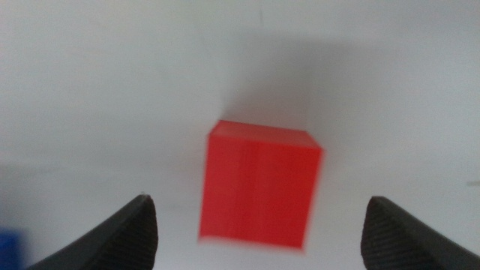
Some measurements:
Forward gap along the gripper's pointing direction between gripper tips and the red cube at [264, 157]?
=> 27 millimetres
